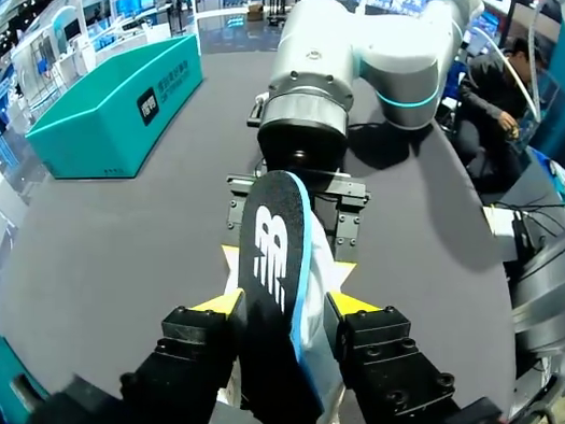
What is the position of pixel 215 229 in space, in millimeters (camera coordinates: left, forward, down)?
(82, 272, 22)

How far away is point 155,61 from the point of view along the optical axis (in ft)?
0.963

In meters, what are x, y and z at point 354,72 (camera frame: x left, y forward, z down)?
(-0.085, 0.229, -0.169)

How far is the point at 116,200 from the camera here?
0.295m

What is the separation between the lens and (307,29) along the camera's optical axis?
0.198 m

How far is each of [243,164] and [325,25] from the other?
8.92 inches

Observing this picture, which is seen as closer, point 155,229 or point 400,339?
point 400,339

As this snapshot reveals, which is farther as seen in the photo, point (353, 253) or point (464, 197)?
point (464, 197)

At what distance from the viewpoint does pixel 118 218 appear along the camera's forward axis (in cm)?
27.6

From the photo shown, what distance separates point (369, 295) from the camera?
226 mm

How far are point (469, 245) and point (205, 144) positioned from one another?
45.6cm

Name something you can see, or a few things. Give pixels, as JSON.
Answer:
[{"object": "insole", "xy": [273, 254]}]

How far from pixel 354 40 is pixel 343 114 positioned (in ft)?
0.484

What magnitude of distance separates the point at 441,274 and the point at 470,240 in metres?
0.094

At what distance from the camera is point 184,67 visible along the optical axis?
0.401m

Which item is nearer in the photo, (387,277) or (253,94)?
(387,277)

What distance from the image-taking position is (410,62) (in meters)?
0.178

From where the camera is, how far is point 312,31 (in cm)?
19.6
